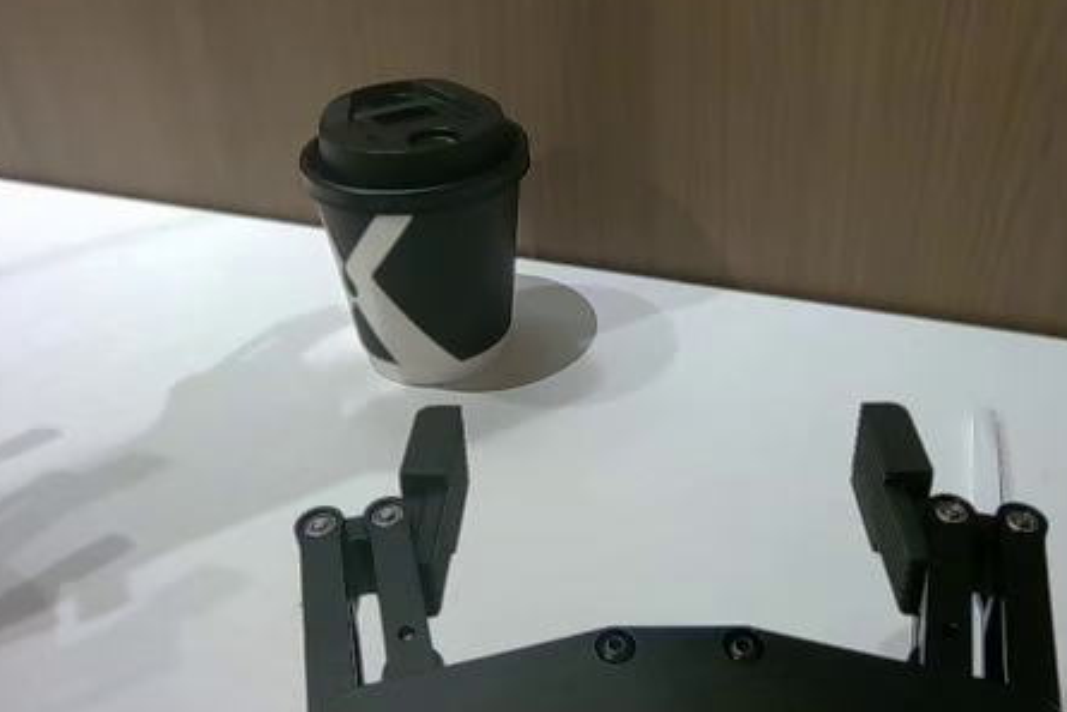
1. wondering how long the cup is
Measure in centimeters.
Roughly 12.3 cm at its longest.
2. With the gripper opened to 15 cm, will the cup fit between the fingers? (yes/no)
yes
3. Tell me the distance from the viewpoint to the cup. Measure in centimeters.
34.3 cm.
